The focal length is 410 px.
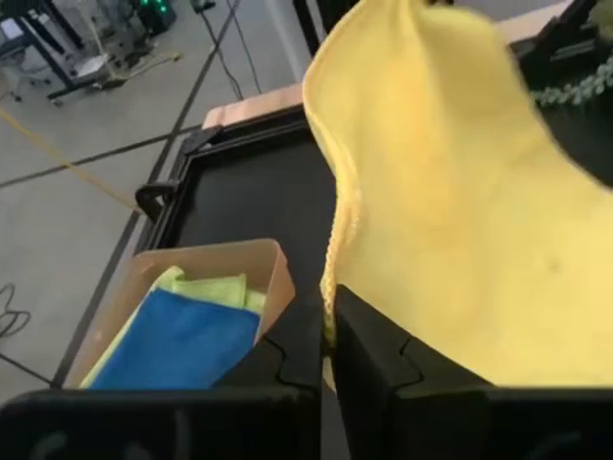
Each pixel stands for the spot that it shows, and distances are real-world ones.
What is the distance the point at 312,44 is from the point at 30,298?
1.971 m

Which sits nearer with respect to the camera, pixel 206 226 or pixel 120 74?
pixel 206 226

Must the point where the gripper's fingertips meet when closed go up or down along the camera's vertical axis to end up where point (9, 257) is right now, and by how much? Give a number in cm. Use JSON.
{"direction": "down", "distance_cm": 15.4}

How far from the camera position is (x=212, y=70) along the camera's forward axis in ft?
11.049

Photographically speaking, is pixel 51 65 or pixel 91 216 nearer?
pixel 91 216

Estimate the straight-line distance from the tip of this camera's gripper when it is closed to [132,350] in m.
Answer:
0.334

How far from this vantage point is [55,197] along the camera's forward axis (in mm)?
2836

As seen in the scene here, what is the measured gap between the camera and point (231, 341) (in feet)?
1.216

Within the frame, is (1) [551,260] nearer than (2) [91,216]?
Yes

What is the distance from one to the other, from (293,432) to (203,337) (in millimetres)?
363

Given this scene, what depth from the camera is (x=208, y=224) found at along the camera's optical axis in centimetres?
56.9

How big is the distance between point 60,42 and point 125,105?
1.326 meters

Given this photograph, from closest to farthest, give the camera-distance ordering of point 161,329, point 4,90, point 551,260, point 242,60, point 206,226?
point 551,260, point 161,329, point 206,226, point 242,60, point 4,90

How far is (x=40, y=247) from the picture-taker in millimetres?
2466

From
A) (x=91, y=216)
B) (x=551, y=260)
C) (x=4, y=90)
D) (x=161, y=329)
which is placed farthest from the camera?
(x=4, y=90)

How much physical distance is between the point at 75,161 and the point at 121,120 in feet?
1.653

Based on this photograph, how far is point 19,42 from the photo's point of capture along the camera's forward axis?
13.885 feet

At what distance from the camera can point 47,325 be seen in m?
1.960

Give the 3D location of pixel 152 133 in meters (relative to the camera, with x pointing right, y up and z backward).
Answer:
(-1.125, 0.703, -2.966)

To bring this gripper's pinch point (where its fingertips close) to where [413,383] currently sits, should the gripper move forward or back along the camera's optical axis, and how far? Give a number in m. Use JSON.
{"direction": "back", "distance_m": 0.050}

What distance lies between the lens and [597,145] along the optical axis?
43.2cm

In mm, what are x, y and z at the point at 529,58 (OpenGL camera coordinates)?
(276, 213, -523)

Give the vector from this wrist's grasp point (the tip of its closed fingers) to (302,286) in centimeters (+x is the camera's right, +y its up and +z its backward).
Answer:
(-1.0, -4.0, -33.0)

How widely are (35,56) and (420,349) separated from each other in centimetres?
560.6

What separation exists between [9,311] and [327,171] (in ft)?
7.656

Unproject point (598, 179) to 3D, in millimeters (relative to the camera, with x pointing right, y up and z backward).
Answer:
(279, 48, -405)

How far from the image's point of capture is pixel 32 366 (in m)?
1.811
